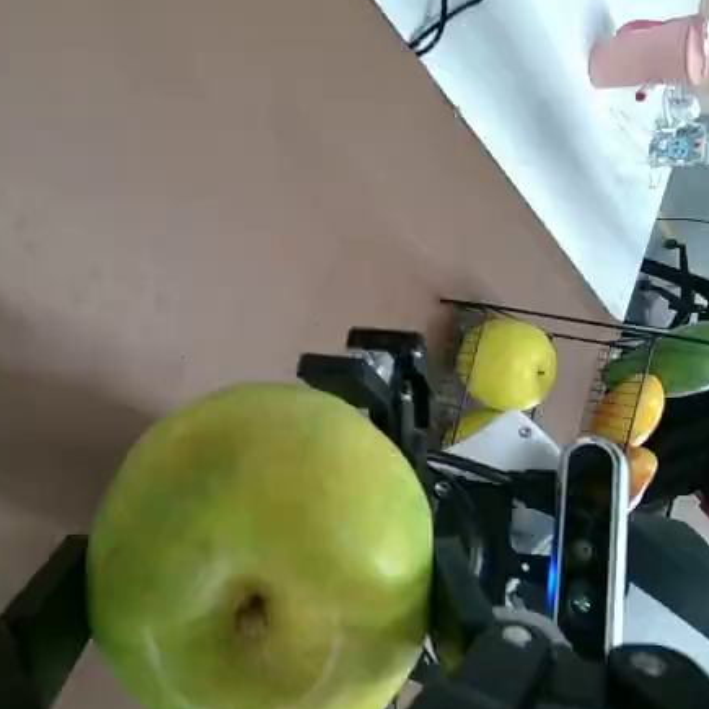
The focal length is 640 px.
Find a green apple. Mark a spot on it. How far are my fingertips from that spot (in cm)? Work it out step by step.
Where the fingertips would meet: at (266, 553), depth ≈ 15.6 cm
Green apple: at (258, 566), depth ≈ 11.6 cm
Ahead = object depth - fingertip depth = 11.6 - 15.6 = -4.0 cm
Right of the fingertips ≈ 0.1 cm
Down from the fingertips ≈ -1.0 cm
Straight-line distance = √(ahead² + right² + down²) = √((-4.0)² + 0.1² + (-1.0)²) = 4.1 cm
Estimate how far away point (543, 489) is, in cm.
26.4
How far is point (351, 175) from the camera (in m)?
0.632
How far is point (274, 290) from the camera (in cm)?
58.5
